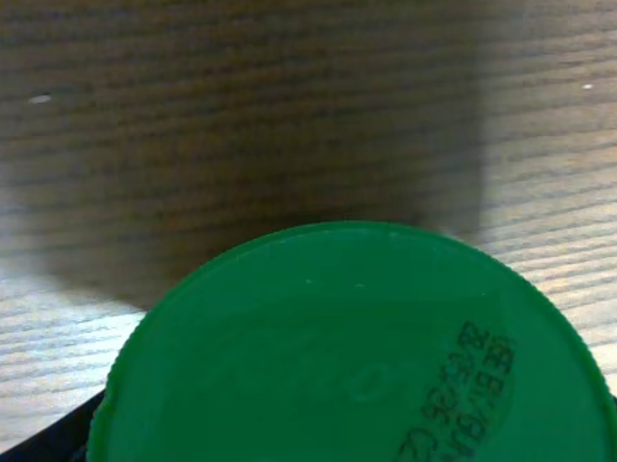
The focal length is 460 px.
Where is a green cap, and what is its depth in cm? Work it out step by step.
Location: (353, 343)
Edge pixels: (127, 341), (581, 341)
Span in pixels = 581 - 127 = 454 px
Real span ~ 6.0 cm
Distance = focal length * real span / span in pixels = 460 * 6.0 / 454 = 6.1 cm
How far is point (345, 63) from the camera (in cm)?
8.6
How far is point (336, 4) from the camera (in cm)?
8.1
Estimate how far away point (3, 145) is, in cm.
8.0
